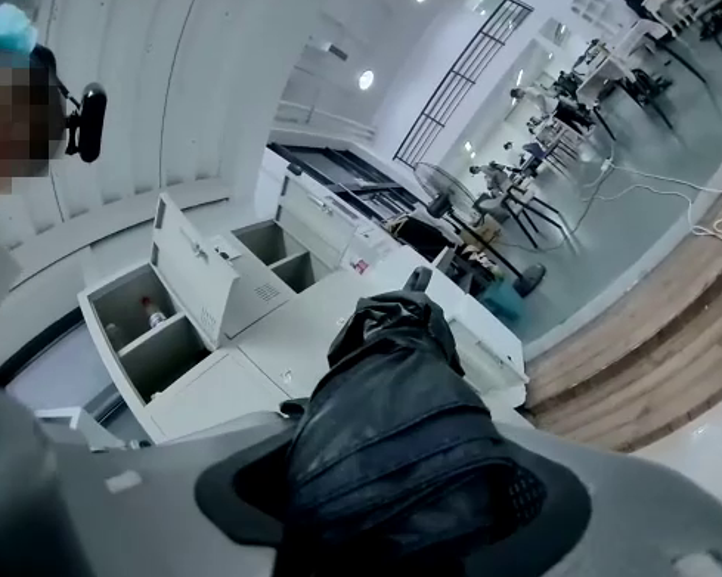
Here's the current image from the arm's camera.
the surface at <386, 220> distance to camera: 2.65 metres
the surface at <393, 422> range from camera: 0.07 metres
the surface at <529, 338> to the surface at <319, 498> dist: 1.54 metres
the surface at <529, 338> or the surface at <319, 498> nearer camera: The surface at <319, 498>
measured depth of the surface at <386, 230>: 2.52 metres
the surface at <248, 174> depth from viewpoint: 1.67 metres
